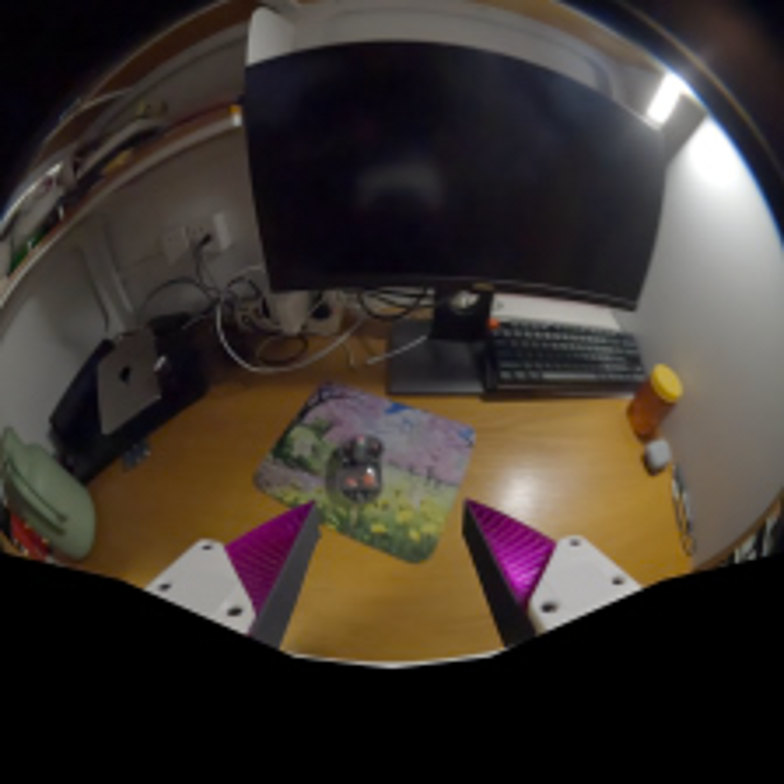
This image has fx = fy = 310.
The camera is 37.8 centimeters above the table.
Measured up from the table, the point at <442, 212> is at 27.8 centimeters.
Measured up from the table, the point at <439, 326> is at 4.4 centimeters.
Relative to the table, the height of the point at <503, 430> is 0.0 centimeters.
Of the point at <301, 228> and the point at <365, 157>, the point at <301, 228> is lower.
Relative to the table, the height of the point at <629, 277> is 23.4 centimeters.
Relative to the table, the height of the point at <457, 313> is 7.2 centimeters.
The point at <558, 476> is 0.0 centimeters above the table.
